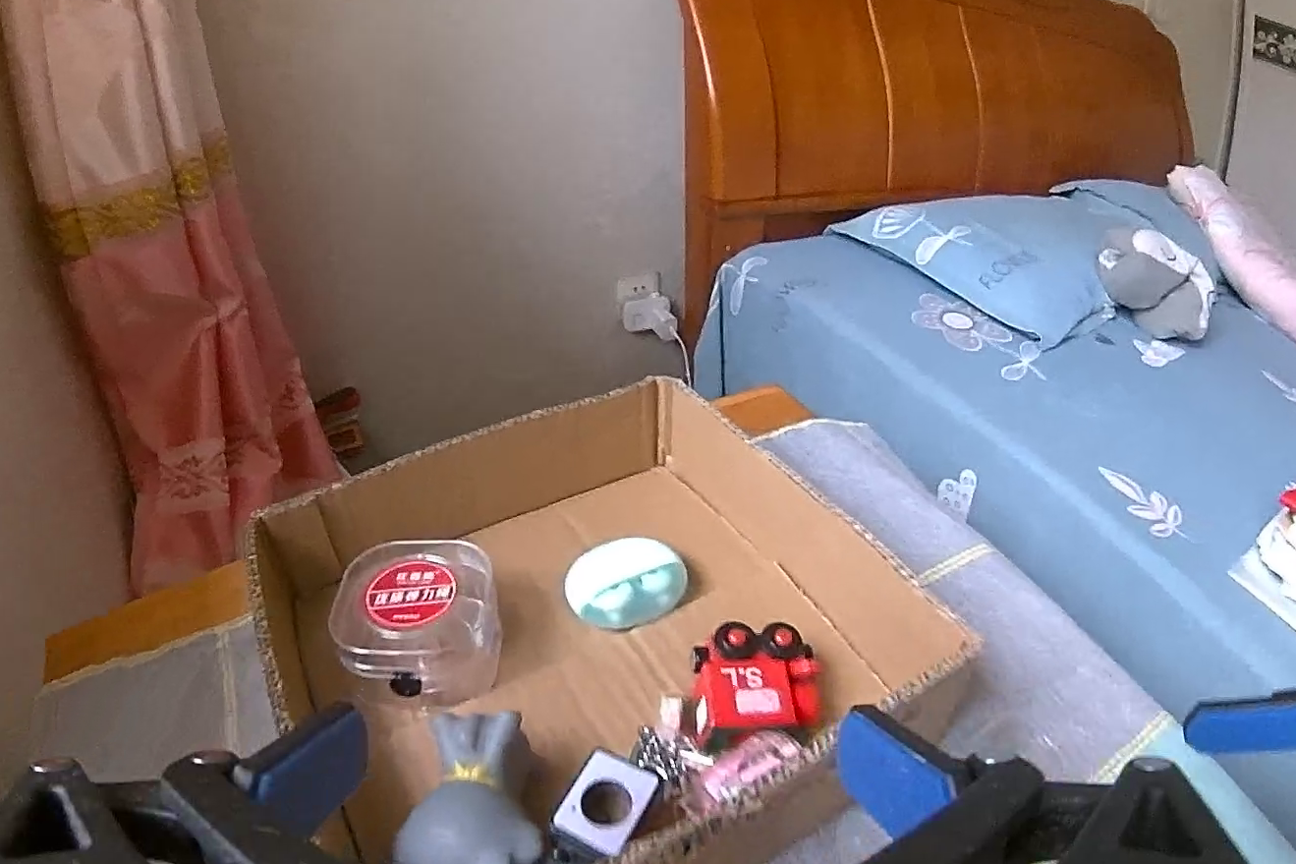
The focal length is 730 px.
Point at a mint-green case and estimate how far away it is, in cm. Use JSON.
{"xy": [627, 596], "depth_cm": 34.3}
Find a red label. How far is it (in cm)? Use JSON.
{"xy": [421, 620], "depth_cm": 30.6}
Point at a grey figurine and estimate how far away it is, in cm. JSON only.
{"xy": [465, 822], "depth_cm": 23.4}
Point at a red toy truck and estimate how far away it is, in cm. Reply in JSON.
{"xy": [760, 689], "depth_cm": 28.4}
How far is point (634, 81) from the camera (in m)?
1.023
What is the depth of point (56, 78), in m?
0.440
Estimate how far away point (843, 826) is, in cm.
27.7
